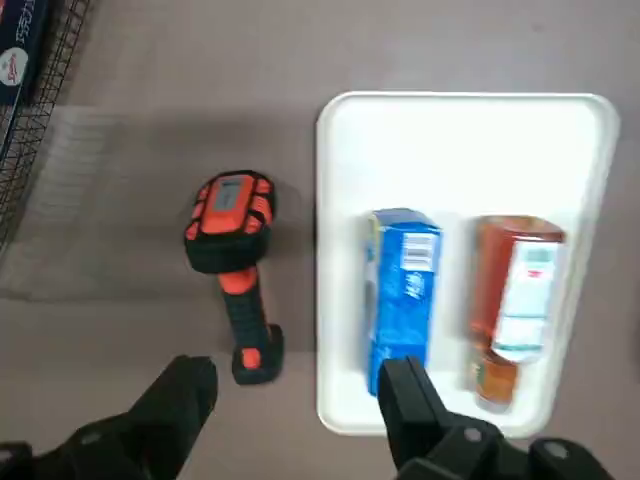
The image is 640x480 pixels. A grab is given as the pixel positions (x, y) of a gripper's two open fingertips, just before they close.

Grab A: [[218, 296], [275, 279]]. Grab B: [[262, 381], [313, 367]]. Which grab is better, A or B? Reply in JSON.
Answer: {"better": "A", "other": "slips"}

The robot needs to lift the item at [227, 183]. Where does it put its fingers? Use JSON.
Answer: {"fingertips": [[215, 289], [273, 281]]}

